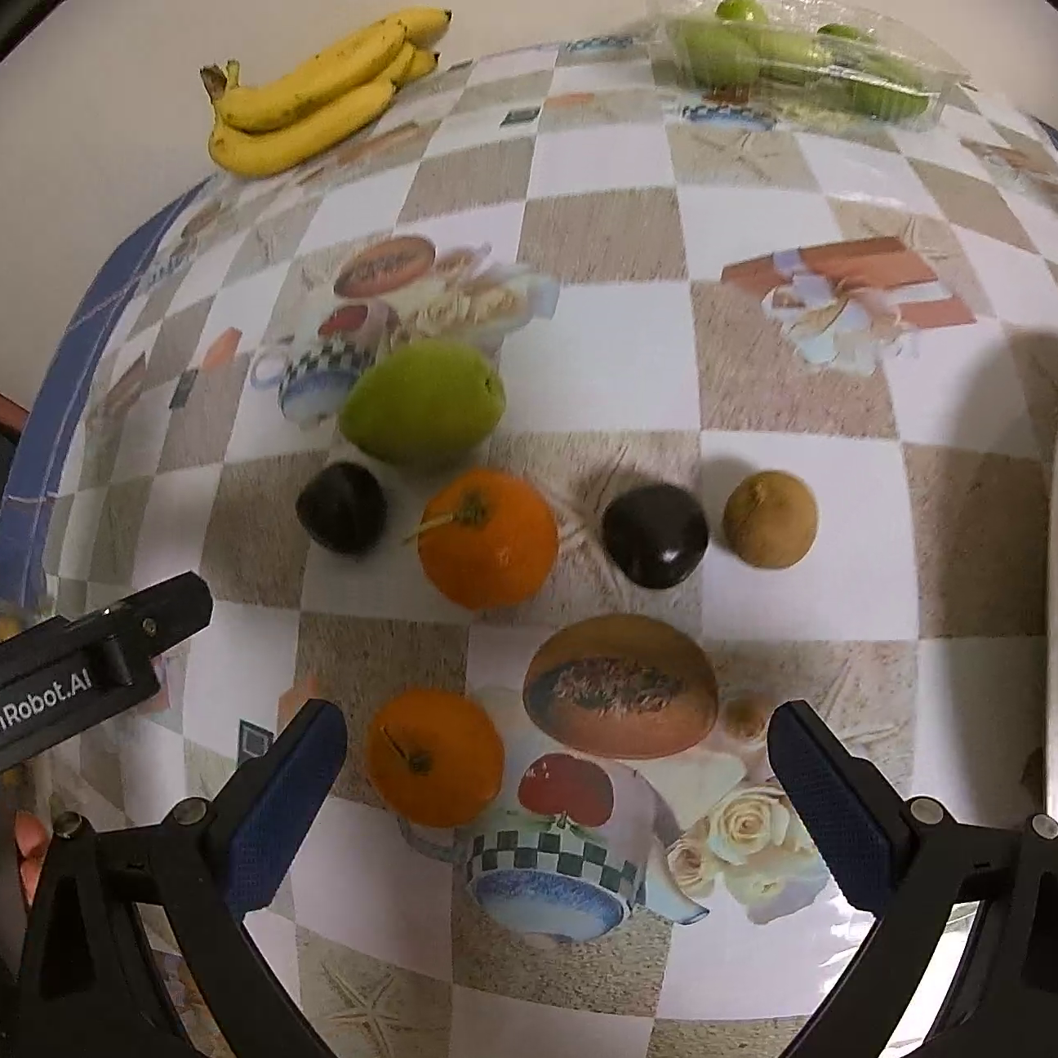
**Question:** To avoid crossing, the arm entering from the image's right edge should take which object, the brown fruit at (771, 513) or the orange fruit at (490, 540)?
**Answer:** the brown fruit

**Question:** Assuming grippers parked at each side edge of the image and the closer one picks things up, will the left gripper pick up the brown fruit at (771, 513)?
**Answer:** no

